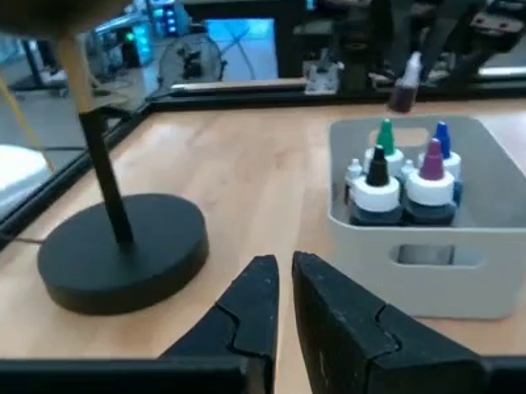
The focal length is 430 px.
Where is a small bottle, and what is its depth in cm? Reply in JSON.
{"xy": [375, 191], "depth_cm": 27.1}
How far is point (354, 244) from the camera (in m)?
0.277
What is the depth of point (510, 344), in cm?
27.4
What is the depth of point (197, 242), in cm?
36.7
